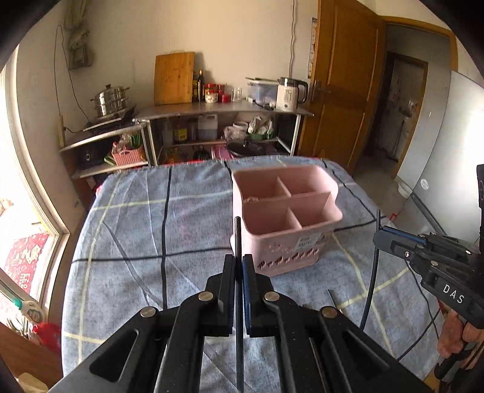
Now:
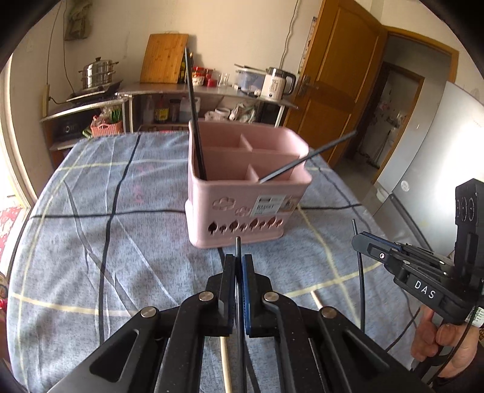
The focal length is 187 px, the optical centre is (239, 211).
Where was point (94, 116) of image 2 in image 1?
[114, 143]
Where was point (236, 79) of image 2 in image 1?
[249, 91]
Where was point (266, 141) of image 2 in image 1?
[299, 180]
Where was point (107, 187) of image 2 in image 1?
[152, 229]
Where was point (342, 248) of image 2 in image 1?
[369, 264]
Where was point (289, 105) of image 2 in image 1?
[304, 113]
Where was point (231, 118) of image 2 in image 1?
[250, 132]
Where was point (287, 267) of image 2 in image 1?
[323, 288]
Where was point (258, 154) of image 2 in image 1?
[296, 198]
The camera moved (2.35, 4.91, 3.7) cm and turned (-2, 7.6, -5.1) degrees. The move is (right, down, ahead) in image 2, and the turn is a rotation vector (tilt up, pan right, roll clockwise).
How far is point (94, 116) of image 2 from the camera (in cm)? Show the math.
Same point in image 1: (114, 143)
Lens distortion: too large to triangulate
Depth ≈ 83.9 cm
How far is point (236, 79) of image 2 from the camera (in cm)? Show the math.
Same point in image 1: (249, 91)
Lens distortion: too large to triangulate
Depth ≈ 121.9 cm
